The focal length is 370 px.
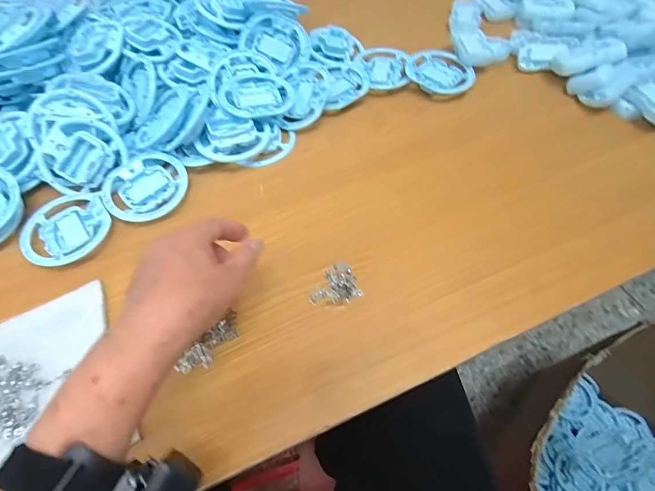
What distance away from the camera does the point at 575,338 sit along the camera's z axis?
1.130m

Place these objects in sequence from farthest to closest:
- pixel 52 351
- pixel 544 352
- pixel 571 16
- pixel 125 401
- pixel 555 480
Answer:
1. pixel 544 352
2. pixel 555 480
3. pixel 571 16
4. pixel 52 351
5. pixel 125 401

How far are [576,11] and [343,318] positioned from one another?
0.668m

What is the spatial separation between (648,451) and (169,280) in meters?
1.171

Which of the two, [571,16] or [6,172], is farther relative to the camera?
[571,16]

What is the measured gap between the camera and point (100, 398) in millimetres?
211

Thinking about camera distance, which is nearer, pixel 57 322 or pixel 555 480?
pixel 57 322

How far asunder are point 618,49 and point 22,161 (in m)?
0.841

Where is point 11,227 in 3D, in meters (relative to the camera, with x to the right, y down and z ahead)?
(-0.404, -0.023, 0.467)

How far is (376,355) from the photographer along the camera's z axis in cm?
38.4

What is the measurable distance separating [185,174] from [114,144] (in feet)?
0.343

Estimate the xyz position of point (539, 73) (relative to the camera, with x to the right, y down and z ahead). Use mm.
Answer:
(330, -268, 585)

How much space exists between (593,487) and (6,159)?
50.51 inches

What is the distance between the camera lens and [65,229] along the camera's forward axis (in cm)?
46.3

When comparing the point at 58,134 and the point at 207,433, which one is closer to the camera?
the point at 207,433

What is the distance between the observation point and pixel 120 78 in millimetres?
577

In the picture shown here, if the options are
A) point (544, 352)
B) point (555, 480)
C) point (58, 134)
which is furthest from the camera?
point (544, 352)

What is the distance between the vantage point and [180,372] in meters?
0.371

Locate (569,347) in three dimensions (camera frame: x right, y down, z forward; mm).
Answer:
(713, 303, 1119)

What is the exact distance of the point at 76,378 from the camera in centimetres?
21.5

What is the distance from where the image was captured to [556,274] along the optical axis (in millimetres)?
434

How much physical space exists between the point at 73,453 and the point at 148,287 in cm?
10.2

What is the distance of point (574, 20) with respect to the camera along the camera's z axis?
61.3cm
